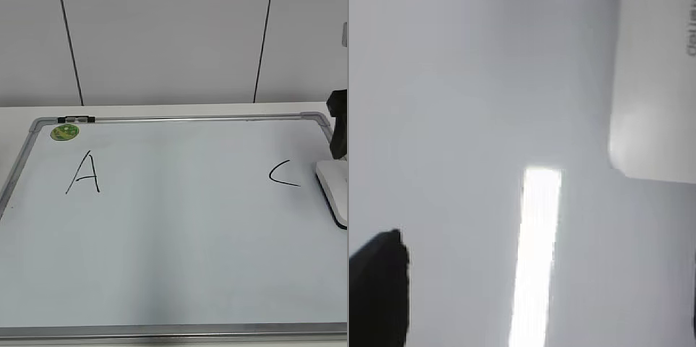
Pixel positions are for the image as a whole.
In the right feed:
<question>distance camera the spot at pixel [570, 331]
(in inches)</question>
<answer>approx. 11.5 inches</answer>
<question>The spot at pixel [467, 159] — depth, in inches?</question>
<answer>approx. 11.1 inches</answer>
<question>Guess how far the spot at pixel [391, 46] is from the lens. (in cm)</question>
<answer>approx. 27.3 centimetres</answer>
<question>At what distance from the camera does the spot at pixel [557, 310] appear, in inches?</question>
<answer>approx. 11.5 inches</answer>
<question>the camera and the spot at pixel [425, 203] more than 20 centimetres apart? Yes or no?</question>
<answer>yes</answer>
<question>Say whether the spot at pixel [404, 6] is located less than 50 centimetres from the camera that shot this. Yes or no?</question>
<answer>yes</answer>
